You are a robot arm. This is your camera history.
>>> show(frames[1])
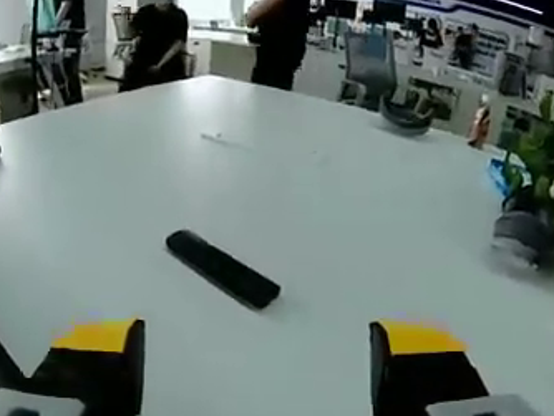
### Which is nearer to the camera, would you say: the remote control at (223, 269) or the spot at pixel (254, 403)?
the spot at pixel (254, 403)

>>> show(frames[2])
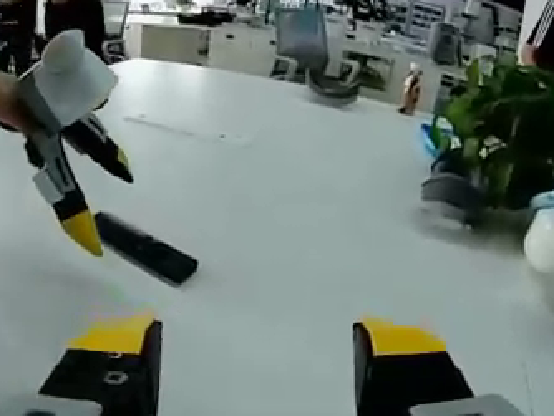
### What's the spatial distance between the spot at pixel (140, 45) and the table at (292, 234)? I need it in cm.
approx. 337.3 cm

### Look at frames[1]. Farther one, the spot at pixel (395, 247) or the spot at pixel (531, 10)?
the spot at pixel (531, 10)

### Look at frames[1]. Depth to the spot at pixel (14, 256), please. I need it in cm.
approx. 34.8 cm

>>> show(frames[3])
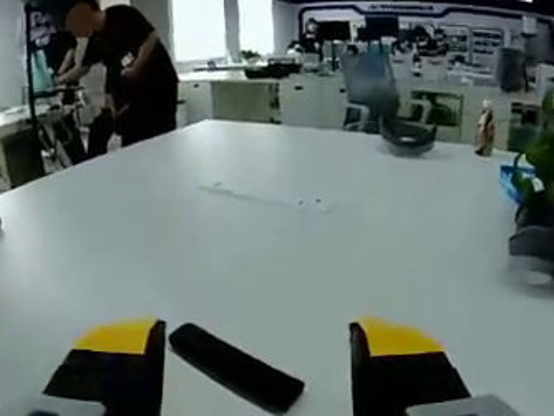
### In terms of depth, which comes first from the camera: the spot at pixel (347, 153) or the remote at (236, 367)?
the remote at (236, 367)

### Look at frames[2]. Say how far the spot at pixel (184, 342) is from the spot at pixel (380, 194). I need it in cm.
approx. 39.9 cm

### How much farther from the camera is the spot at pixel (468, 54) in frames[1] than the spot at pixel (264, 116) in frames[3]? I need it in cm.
143.4 cm

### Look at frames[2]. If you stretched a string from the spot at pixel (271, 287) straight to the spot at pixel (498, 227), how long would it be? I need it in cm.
approx. 41.7 cm

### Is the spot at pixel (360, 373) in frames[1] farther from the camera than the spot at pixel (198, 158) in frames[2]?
no

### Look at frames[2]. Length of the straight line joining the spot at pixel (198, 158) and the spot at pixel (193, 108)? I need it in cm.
approx. 27.5 cm

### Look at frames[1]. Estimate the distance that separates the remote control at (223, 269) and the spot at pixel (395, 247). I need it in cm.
approx. 24.5 cm

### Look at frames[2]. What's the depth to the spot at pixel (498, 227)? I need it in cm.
approx. 51.9 cm

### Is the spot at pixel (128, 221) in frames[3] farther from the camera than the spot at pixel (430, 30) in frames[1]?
no

